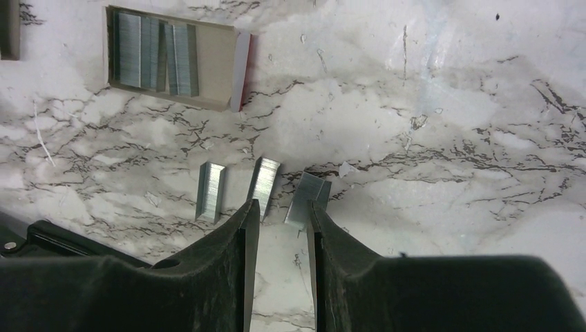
From where this photo was taken, how far away is the point at <182, 38>?
Seen from the camera, the point at <182, 38> lies at a depth of 5.8 inches.
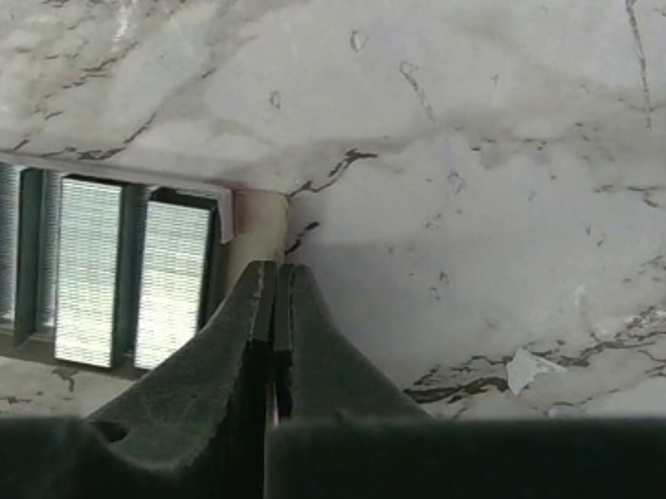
From where this photo was taken, how far away is the point at <166, 285>?
Seen from the camera, the point at <166, 285> lies at a depth of 6.2 inches.
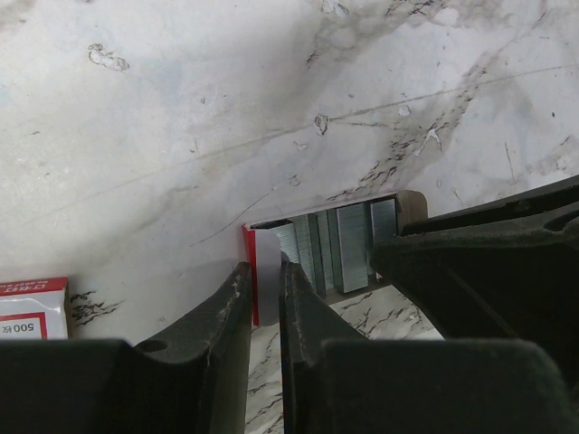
From where this photo was taken, how far away is the point at <100, 310>?
Seen from the camera, the point at <100, 310> lies at a depth of 5.3 inches.
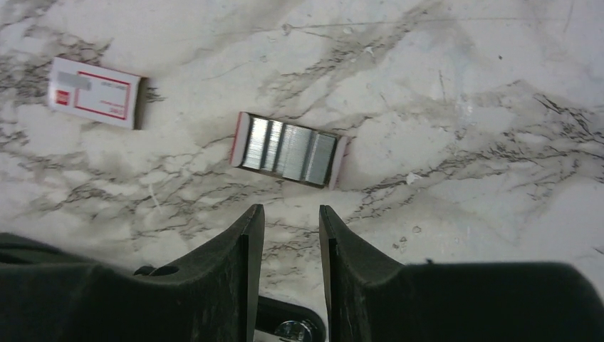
From where this photo was taken, how far away is the point at <88, 286>?
Seen from the camera, the point at <88, 286> lies at a depth of 1.3 inches.
